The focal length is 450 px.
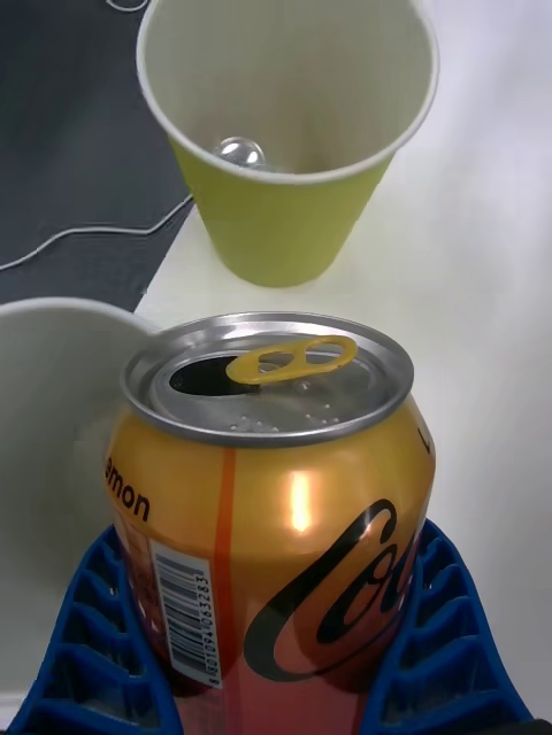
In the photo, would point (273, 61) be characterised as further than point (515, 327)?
No

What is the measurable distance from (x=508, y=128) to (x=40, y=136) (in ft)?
4.645

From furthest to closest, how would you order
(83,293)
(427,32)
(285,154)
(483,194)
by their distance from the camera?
(83,293) → (483,194) → (285,154) → (427,32)

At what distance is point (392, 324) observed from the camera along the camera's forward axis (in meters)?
0.515

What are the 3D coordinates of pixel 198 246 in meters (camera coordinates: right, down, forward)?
(-0.090, -0.146, 0.534)

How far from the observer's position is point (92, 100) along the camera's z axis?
1.469 metres

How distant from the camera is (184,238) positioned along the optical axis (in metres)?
0.537

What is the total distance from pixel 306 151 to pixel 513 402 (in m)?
0.359

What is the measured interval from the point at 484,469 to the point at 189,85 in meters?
0.467

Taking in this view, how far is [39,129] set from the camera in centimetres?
143.5

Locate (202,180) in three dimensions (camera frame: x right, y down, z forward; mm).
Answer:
(-51, -135, 321)

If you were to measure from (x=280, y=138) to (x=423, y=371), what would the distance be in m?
0.303

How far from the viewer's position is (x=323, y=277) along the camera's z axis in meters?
0.529

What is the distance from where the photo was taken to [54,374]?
0.315 metres

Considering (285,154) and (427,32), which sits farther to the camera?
(285,154)

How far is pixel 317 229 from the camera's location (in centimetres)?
37.1

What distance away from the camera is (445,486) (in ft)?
1.538

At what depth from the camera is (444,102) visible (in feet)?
1.942

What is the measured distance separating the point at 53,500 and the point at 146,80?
1.161 feet

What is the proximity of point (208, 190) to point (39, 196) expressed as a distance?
130.3 cm

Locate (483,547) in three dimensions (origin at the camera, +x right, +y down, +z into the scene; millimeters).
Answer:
(211, 179, 453)

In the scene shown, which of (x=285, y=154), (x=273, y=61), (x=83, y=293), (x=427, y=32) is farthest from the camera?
(x=83, y=293)

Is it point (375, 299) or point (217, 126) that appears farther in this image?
point (375, 299)
